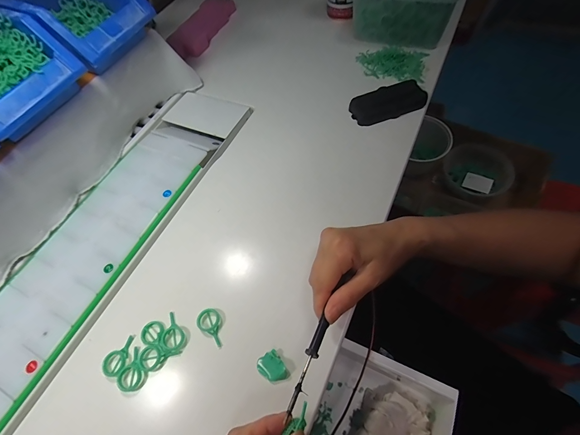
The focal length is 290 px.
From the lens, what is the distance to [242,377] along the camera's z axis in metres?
0.685

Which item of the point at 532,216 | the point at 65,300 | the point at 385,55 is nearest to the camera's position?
the point at 532,216

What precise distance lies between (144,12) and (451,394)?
58.5cm

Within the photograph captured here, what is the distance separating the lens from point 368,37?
536 millimetres

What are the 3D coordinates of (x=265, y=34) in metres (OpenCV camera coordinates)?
(-0.057, -0.428, 0.677)

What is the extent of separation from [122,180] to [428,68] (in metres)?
0.506

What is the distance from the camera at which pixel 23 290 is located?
13.41 inches

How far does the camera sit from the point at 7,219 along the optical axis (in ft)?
1.106

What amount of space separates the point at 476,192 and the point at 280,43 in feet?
1.781

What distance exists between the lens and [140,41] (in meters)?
0.409

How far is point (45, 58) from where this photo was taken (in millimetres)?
325

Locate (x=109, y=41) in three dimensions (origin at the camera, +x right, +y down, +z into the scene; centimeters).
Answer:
(-22.1, -21.6, 35.6)

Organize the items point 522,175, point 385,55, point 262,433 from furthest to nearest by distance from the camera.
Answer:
1. point 522,175
2. point 385,55
3. point 262,433

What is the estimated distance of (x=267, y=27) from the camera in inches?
26.23

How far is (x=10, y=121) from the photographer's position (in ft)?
0.975

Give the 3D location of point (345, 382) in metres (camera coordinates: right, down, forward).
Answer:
(0.070, 0.206, 0.361)

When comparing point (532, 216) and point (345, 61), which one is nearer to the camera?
point (532, 216)

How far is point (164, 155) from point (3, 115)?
0.169 m

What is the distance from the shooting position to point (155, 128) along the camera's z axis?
472mm

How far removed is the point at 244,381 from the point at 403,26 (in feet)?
2.605

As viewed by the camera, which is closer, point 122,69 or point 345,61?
point 122,69

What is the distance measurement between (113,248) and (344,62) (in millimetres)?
494

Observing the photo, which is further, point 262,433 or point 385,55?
point 385,55
